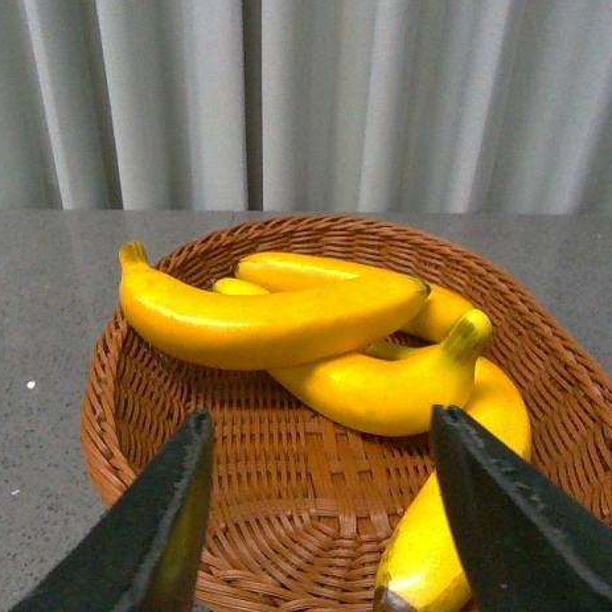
Input: how much do we shift the wrist sideways to center the fingers on the bananas near (267, 319)
Use millimetres. Answer in JSON. Positive means right.
Output: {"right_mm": -5}
Input: find the forward offset of the bananas near (267, 319) from the fingertips along the gripper's pointing direction
Use millimetres. Answer in JSON.
Output: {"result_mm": 167}
